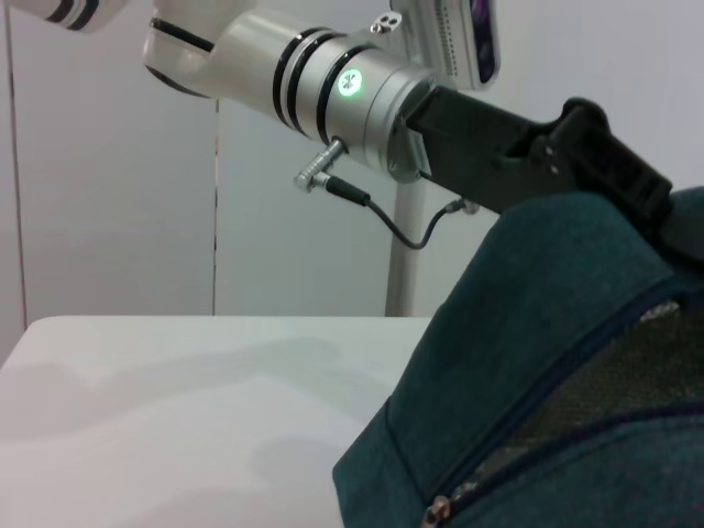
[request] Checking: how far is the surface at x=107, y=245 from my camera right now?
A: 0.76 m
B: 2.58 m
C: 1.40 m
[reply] C
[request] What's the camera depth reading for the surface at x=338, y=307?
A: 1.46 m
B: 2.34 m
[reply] A
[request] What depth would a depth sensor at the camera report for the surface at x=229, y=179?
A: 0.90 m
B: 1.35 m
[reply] B
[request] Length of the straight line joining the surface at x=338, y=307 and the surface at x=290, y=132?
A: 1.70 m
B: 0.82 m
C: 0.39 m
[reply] C
